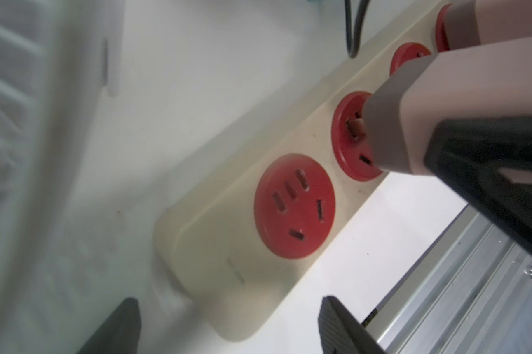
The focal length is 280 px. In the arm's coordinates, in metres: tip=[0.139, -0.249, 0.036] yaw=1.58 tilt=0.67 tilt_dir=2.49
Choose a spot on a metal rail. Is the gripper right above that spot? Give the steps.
Metal rail: at (467, 302)
Spot straight below the gripper: (227, 306)
Offset right in the image ≈ 0.203 m
Offset up in the image ≈ -0.048 m
Image right, in the arm's axes = (cos(yaw), sin(yaw)) = (cos(1.58), sin(1.58)) = (-0.009, 1.000)
Image up, in the arm's axes = (-sin(yaw), cos(yaw)) = (-1.000, -0.009)
Move = offset right * image right + offset up * image up = 0.203 * (-0.009, 1.000) + (-0.048) * (-1.000, -0.009) = (0.046, 0.203) m
New position = tip + move = (0.139, -0.249) + (0.046, 0.203) = (0.185, -0.046) m
Length of the move = sqrt(0.046^2 + 0.203^2) = 0.208 m
Lined up (within 0.02 m)? 0.208 >= 0.02, so no
